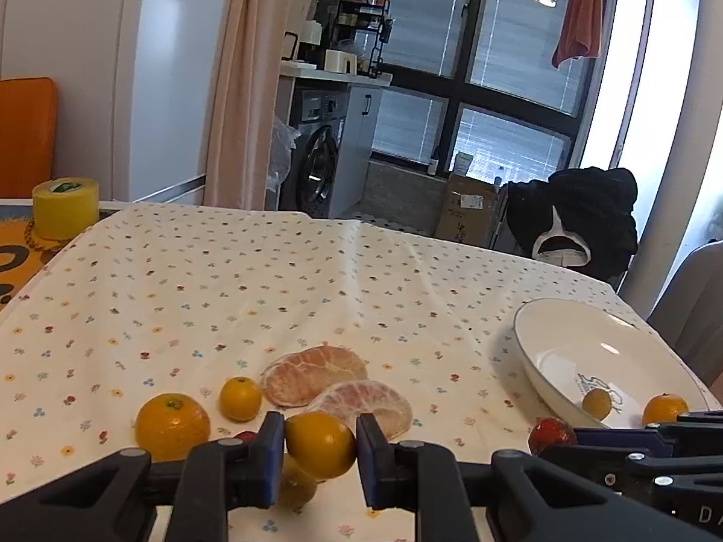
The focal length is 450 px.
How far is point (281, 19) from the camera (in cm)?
108.4
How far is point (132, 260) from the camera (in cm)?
39.6
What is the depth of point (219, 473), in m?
0.09
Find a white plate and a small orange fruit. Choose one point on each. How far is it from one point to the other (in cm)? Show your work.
White plate: pixel (576, 348), depth: about 37.6 cm
Small orange fruit: pixel (238, 403), depth: about 25.2 cm
Difference across the image: about 28.9 cm
Depth difference = 37.6 - 25.2 = 12.4 cm
Straight-line distance = sqrt(difference across the image^2 + depth difference^2) = sqrt(28.9^2 + 12.4^2) = 31.4 cm
